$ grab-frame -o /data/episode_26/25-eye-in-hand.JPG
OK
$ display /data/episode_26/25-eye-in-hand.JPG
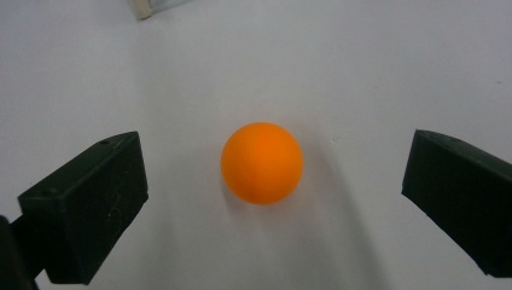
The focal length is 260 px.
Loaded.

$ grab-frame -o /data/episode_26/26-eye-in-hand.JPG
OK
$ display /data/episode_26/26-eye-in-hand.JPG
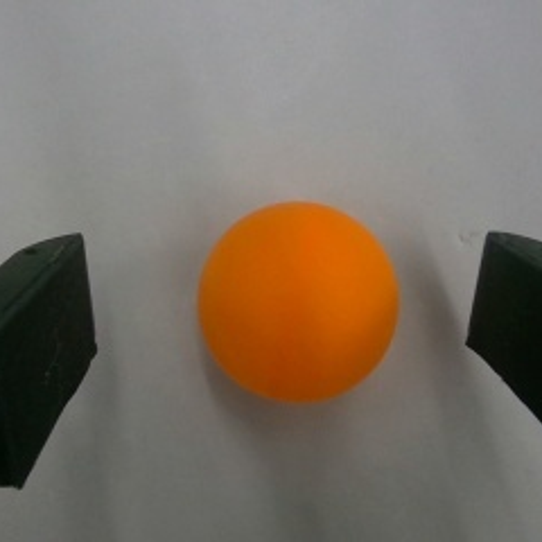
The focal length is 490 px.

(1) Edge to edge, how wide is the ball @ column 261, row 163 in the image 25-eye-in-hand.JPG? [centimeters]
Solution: 3.8 cm.
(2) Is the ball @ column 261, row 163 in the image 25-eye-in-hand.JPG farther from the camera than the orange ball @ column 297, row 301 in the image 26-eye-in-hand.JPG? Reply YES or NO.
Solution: YES.
